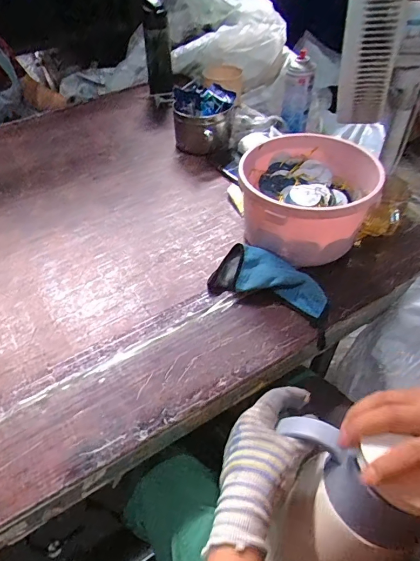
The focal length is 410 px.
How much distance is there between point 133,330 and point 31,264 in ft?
0.835

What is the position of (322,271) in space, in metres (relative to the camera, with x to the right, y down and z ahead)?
(0.185, -0.016, 0.671)

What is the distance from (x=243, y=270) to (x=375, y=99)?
515mm

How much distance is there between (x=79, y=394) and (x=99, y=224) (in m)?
0.360

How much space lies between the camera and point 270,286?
2.098ft

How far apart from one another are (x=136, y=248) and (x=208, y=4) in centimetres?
116.8

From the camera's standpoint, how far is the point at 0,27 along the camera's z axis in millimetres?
2320

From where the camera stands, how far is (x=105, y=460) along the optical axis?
0.490 metres

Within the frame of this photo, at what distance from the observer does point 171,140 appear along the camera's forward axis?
0.991m

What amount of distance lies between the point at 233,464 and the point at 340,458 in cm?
9.9

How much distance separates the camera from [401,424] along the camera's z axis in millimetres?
336

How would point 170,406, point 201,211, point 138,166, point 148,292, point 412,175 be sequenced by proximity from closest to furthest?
point 170,406 → point 148,292 → point 201,211 → point 138,166 → point 412,175

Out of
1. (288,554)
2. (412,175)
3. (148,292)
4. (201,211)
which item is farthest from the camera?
(412,175)

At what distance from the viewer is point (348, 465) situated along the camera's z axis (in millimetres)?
361

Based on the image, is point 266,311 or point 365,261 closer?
point 266,311

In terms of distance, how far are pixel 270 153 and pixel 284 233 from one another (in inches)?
7.12

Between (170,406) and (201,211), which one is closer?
(170,406)

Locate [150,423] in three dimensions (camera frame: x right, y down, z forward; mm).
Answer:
(-75, 181, 515)

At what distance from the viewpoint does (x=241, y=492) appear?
360 mm

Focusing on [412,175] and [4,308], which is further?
[412,175]

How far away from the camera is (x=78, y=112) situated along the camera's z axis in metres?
1.189

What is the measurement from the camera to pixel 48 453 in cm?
49.5

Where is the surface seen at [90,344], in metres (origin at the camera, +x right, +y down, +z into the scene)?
(-0.176, 0.094, 0.602)
